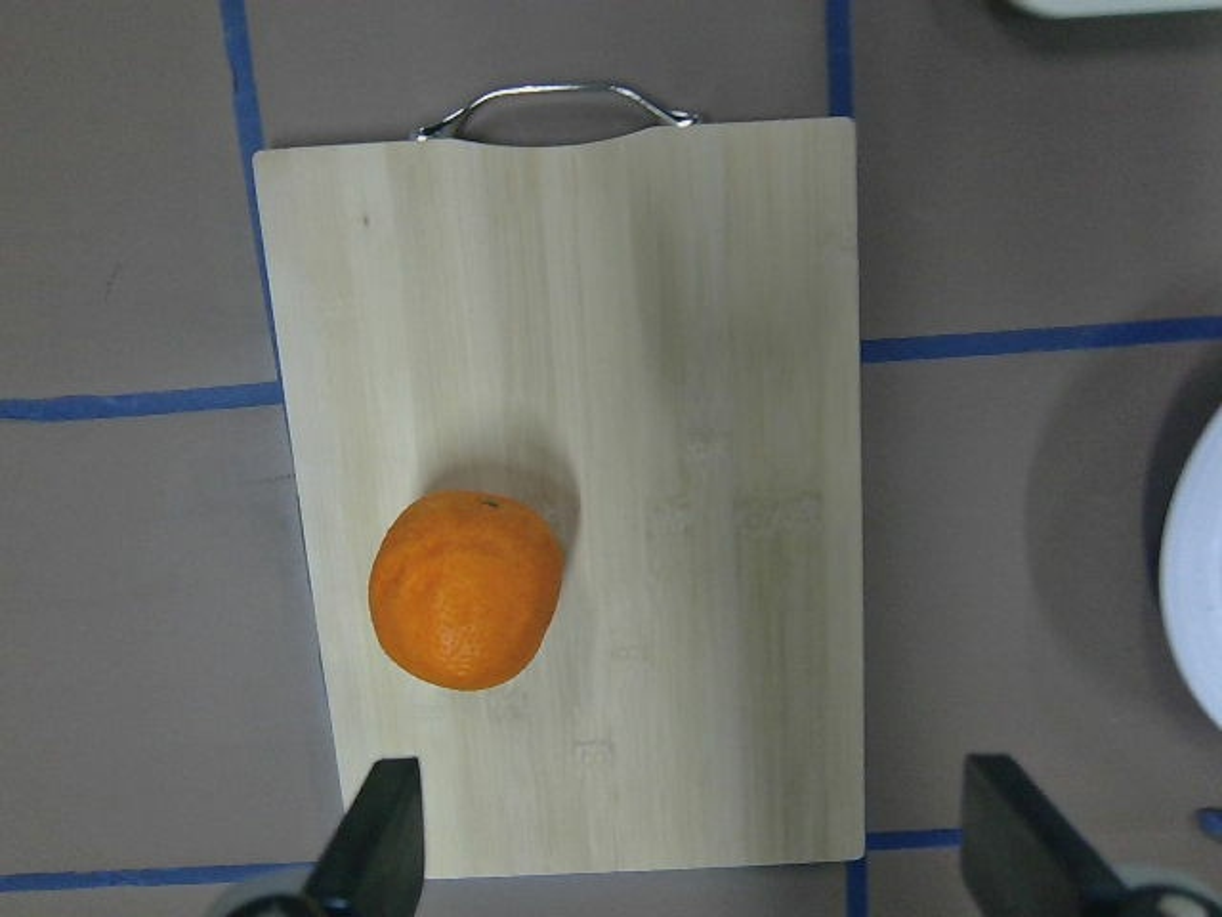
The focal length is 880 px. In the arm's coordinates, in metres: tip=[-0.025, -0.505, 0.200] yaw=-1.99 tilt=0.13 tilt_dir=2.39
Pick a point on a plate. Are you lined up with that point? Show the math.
Plate: at (1190, 562)
Going straight down, the gripper lands at: (667, 502)
Offset right in the picture ≈ 0.206 m
Offset up in the picture ≈ -0.027 m
Picture right, in the arm's axes = (cos(yaw), sin(yaw)) = (cos(-1.99), sin(-1.99)) = (-0.407, -0.913)
Picture up, in the arm's axes = (-sin(yaw), cos(yaw)) = (0.913, -0.407)
Move = offset right · picture right + offset up · picture up = 0.206 · (-0.407, -0.913) + (-0.027) · (0.913, -0.407) = (-0.108, -0.177) m
Target = tip + move = (-0.025, -0.505) + (-0.108, -0.177) = (-0.133, -0.682) m
Distance to move = √((-0.108)² + (-0.177)²) = 0.207 m
Lined up (within 0.02 m)? 0.207 ≥ 0.02, so no
